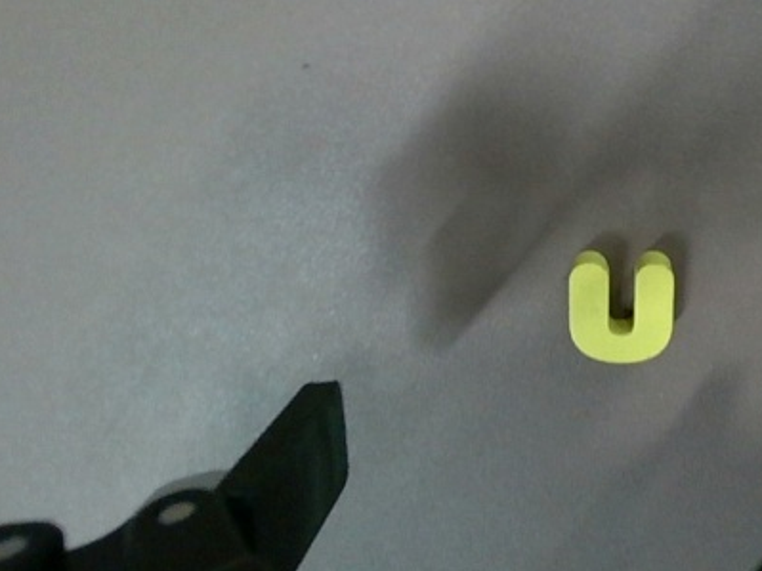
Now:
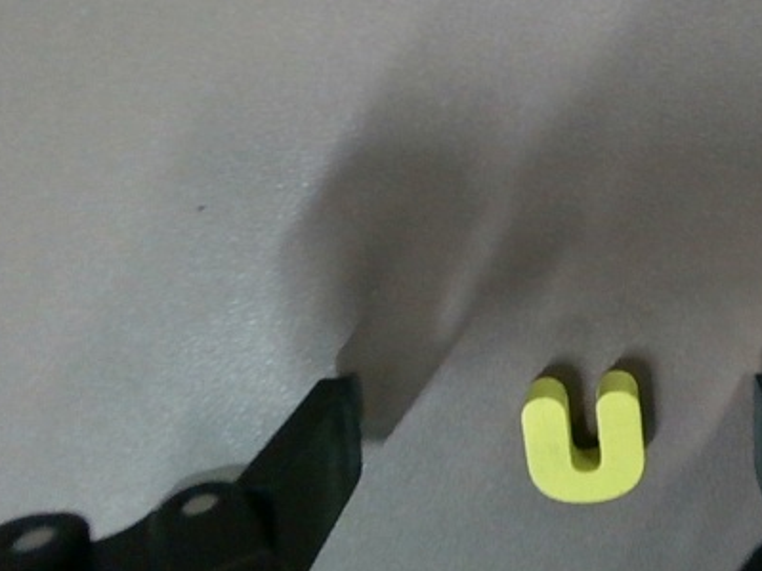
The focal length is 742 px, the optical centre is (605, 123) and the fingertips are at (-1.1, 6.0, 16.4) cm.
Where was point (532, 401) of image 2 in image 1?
[579, 266]
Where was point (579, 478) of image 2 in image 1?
[613, 339]
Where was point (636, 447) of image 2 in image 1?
[667, 316]
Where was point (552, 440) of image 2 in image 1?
[593, 302]
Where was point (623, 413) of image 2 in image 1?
[658, 283]
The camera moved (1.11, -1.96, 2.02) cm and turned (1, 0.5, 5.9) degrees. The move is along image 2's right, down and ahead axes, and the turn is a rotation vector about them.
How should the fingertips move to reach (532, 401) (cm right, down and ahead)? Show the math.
Same point in image 1: (579, 266)
Lens distortion: small
With the camera's turn undone = (579, 266) rotated by (-1, -0.5, -5.9) degrees = (588, 282)
Parallax in y = 282 - 401 = -119 px
Pixels from centre = 282 - 123 = 159 px
Depth = (focal length * move down - pixels from centre * move ahead) / parallax = (742 * (-1.96) - 159 * 2.02) / (-119) = (-1454.32 - 321.18) / (-119) = -1775.5 / (-119) = 14.9 cm
Right of the camera = (x - centre x) * depth / focal length = (532 - 605) * 14.9 / 742 = -1.5 cm
Down from the camera = (y - centre y) * depth / focal length = (401 - 123) * 14.9 / 742 = 5.6 cm
Offset = (right, down, depth) - fingertips = (-1.5, 5.6, 14.9) - (-1.1, 6.0, 16.4) = (-0.4, -0.4, -1.5) cm
Between the fingers? yes
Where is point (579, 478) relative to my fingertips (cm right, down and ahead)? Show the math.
Same point in image 1: (613, 339)
Lens distortion: small
With the camera's turn undone = (613, 339) rotated by (-1, -0.5, -5.9) degrees = (630, 351)
Parallax in y = 351 - 478 = -127 px
Pixels from centre = 351 - 123 = 228 px
Depth = (focal length * move down - pixels from centre * move ahead) / parallax = (742 * (-1.96) - 228 * 2.02) / (-127) = (-1454.32 - 460.56) / (-127) = -1914.88 / (-127) = 15.1 cm
Right of the camera = (x - centre x) * depth / focal length = (579 - 605) * 15.1 / 742 = -0.5 cm
Down from the camera = (y - centre y) * depth / focal length = (478 - 123) * 15.1 / 742 = 7.2 cm
Offset = (right, down, depth) - fingertips = (-0.5, 7.2, 15.1) - (-1.1, 6.0, 16.4) = (0.6, 1.2, -1.3) cm
Between the fingers? maybe
